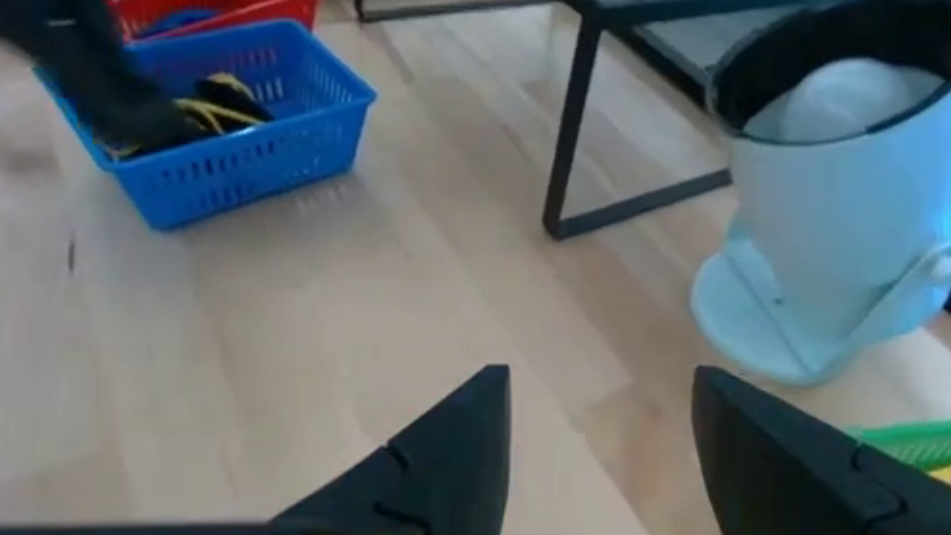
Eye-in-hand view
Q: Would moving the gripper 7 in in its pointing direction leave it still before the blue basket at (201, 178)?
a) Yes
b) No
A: a
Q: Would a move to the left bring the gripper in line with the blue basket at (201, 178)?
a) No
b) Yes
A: b
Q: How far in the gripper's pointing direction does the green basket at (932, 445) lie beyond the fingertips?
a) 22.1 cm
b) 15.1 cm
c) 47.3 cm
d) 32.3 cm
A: b
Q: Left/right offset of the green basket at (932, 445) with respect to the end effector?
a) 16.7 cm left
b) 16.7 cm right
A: b
